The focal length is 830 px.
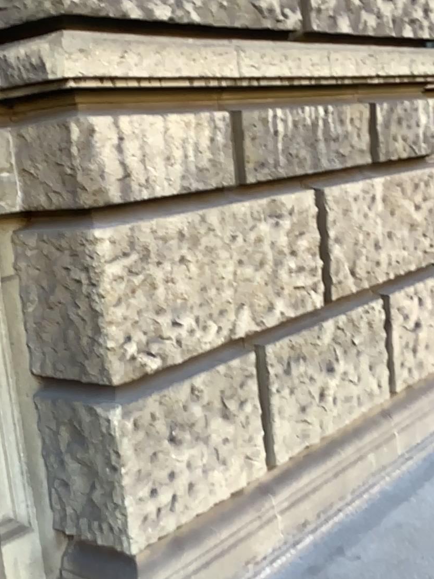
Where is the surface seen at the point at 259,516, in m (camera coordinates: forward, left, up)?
(2.89, -0.15, -0.79)

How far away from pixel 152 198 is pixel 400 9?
5.39 ft

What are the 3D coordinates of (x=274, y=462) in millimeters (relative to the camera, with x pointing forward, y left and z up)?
(2972, -208, -617)

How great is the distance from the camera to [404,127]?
366cm

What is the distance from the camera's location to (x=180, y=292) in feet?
8.42

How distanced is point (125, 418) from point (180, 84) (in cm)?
102

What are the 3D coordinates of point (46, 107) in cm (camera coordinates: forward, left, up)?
(236, 48, 51)

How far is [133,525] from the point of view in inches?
97.1

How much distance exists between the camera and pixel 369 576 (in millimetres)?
2805

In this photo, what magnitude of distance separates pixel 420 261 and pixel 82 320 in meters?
1.82

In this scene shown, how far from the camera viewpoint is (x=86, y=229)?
8.06 ft

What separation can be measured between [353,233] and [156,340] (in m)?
1.12

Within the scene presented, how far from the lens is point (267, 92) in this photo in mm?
2869

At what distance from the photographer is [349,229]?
3.26 metres

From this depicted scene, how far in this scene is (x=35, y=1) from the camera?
2.26 meters

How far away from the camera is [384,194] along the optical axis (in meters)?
3.48
